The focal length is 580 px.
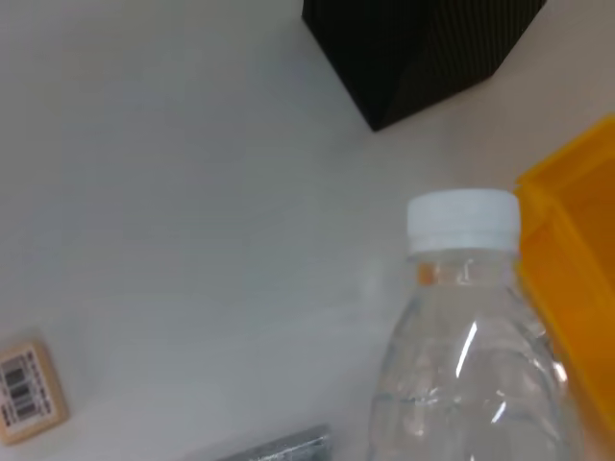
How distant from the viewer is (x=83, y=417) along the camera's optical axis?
0.223 meters

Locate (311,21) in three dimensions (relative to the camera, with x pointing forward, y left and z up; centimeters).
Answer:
(27.8, 0.1, 10.0)

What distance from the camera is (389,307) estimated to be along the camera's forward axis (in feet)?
0.823

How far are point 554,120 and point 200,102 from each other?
0.172 meters

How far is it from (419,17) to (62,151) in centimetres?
15.8

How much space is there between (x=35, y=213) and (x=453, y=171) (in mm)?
185

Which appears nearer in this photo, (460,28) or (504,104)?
(460,28)

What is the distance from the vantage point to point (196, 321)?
23.9cm

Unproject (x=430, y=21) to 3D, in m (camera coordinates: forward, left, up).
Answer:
(0.203, -0.040, 0.073)

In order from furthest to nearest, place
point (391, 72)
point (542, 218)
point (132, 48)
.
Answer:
point (132, 48)
point (391, 72)
point (542, 218)

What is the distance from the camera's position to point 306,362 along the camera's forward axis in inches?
9.43

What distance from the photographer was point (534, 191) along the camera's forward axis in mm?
207

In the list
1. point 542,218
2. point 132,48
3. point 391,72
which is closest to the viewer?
point 542,218

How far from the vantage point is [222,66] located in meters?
0.275

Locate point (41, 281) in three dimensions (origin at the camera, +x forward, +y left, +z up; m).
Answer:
(0.236, 0.109, -0.020)

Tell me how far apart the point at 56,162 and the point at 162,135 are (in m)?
0.046

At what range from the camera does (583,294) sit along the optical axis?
207mm

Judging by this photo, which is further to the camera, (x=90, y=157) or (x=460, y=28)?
(x=90, y=157)

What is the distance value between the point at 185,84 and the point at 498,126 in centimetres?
15.0

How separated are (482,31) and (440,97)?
0.156ft

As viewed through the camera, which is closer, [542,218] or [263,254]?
[542,218]

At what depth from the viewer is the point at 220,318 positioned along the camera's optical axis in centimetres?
24.0

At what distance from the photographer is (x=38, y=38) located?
26.8cm
